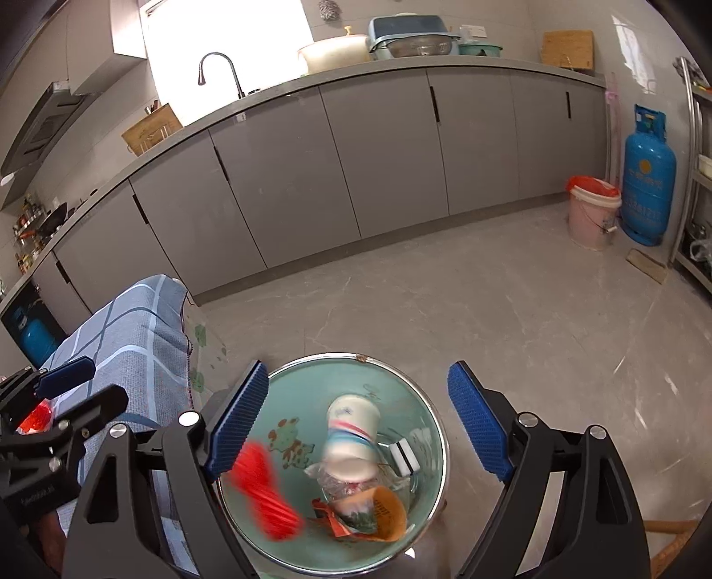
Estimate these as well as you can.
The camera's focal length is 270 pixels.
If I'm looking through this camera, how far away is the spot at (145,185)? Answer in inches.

I'd estimate 31.7 inches.

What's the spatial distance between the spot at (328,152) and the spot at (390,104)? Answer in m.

roughly 0.294 metres

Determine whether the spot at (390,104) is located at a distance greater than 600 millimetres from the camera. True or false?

true

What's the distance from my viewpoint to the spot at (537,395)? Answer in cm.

Looks like 52.8 centimetres.

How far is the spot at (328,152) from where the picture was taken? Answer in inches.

Around 35.5 inches.

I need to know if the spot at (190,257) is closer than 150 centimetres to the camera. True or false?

true

